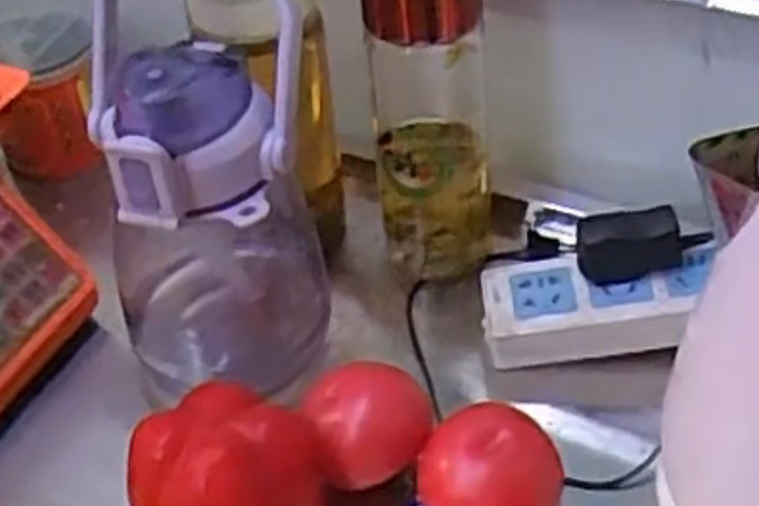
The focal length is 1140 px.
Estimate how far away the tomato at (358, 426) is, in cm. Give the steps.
Edge pixels: (343, 364), (391, 479)
Actual size ≈ 6.2 cm
Size in pixels = sqrt((391 - 343)^2 + (479 - 364)^2) = 125 px
Distance = focal length * actual size / size in pixels = 1140 * 6.2 / 125 = 56.5 cm
